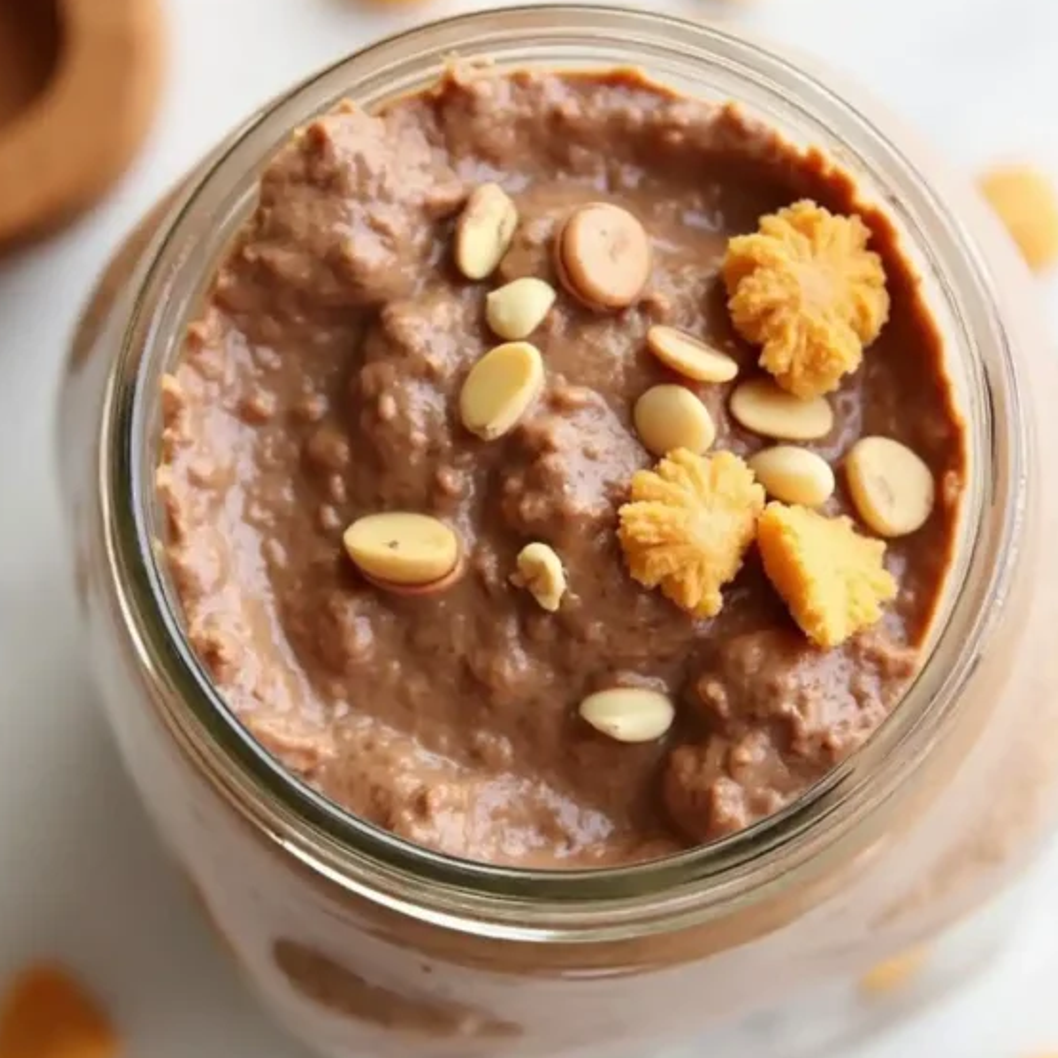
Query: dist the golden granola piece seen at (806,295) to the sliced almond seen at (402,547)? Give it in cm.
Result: ~4.1 cm.
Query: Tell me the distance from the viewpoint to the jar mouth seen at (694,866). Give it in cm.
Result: ~24.6 cm.
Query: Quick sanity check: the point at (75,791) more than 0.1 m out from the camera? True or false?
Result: True.
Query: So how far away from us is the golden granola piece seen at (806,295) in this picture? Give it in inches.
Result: ~10.3 in.
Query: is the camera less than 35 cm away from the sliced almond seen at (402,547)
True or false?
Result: True.
